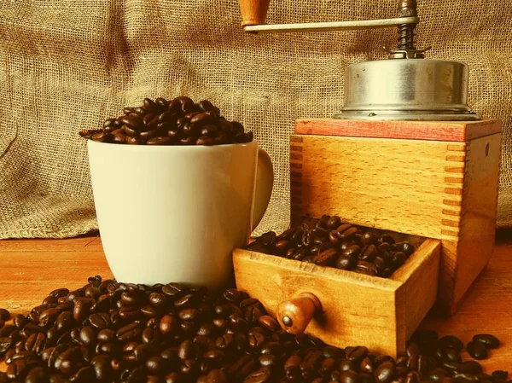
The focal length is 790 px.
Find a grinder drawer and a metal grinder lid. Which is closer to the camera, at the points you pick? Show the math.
Grinder drawer: at (344, 297), depth ~ 42.8 cm
Metal grinder lid: at (407, 91), depth ~ 51.1 cm
Compare the depths: 42.8 < 51.1
Closer to the camera: grinder drawer
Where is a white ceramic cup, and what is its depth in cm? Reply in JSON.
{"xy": [177, 208], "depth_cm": 45.9}
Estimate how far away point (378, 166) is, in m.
0.501
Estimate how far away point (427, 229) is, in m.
0.487
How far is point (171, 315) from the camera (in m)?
0.441
